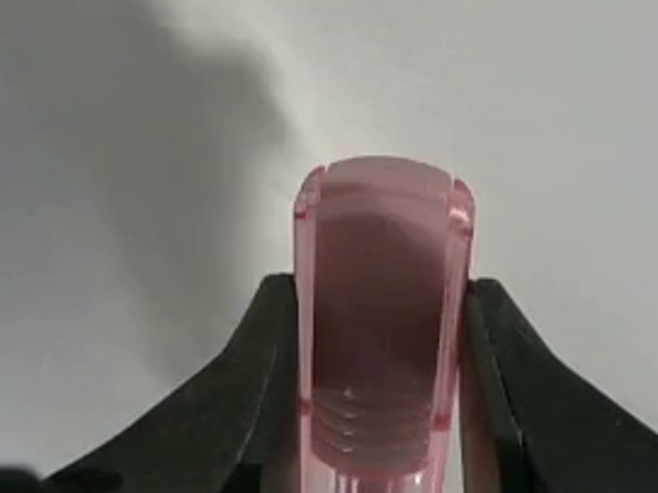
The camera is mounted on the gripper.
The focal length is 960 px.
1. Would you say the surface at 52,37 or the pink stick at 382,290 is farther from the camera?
It's the surface at 52,37.
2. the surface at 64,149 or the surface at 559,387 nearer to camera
The nearer one is the surface at 559,387.
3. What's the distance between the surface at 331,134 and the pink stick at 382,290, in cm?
Best guess: 5.5 cm.
